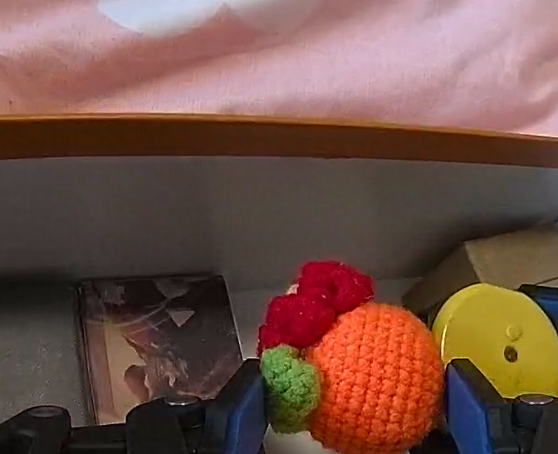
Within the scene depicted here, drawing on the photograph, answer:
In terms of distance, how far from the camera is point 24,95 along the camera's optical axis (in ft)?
0.85

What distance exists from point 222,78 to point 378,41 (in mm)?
93

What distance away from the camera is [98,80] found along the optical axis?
27.6 cm

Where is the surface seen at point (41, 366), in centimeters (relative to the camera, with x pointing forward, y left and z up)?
(18.7, 7.8, -4.4)

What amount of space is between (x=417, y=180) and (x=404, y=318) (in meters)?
0.07

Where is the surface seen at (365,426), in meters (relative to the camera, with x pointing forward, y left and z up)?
(0.133, -0.019, -0.045)

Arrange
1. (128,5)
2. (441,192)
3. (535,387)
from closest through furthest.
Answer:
(535,387) < (441,192) < (128,5)

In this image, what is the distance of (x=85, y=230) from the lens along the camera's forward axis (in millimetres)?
187

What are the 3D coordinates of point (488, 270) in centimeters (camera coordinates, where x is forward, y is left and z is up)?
(23.9, -8.4, -1.8)

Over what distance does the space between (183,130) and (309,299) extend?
0.174 ft

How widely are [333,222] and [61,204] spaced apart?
3.82 inches

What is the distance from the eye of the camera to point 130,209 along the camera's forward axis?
0.598 feet

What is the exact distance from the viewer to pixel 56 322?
0.20m

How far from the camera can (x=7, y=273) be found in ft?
0.65

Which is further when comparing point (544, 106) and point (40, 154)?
point (544, 106)

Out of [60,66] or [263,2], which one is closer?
[60,66]

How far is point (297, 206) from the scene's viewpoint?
20.6cm

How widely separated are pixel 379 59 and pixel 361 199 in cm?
14.3

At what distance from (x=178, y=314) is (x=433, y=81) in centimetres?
19.4

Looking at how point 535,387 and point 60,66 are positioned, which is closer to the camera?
point 535,387

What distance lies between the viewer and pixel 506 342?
0.595 feet

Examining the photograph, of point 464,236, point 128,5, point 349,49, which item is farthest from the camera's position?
point 349,49

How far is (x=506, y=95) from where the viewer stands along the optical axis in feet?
1.11
